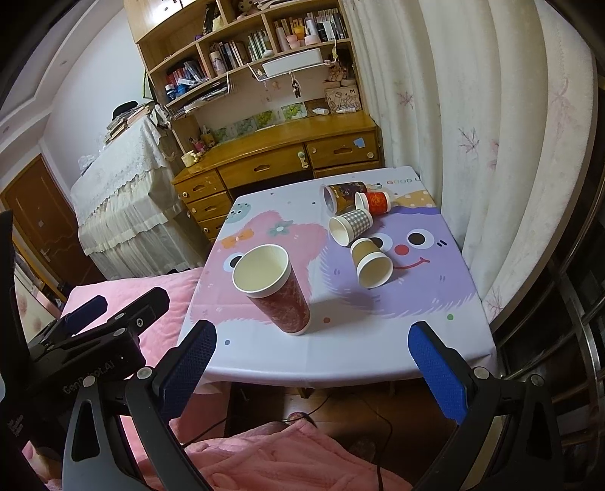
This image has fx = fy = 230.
[request] Find the distance between the spot at pixel (x=281, y=120) and the camera. [m] Answer in a sentence.
[reply] From the viewpoint of this photo, the spot at pixel (x=281, y=120) is 1.923m away.
[request] Which is the more faraway one, the spot at pixel (x=372, y=439) or the spot at pixel (x=266, y=417)? Answer in a sentence.
[reply] Between the spot at pixel (x=266, y=417) and the spot at pixel (x=372, y=439), the one that lies farther from the camera is the spot at pixel (x=266, y=417).
[request] Work out which of the spot at pixel (x=388, y=281) and the spot at pixel (x=483, y=183) is closer to the camera. Answer in a sentence.
[reply] Between the spot at pixel (x=388, y=281) and the spot at pixel (x=483, y=183), the one more in the foreground is the spot at pixel (x=483, y=183).
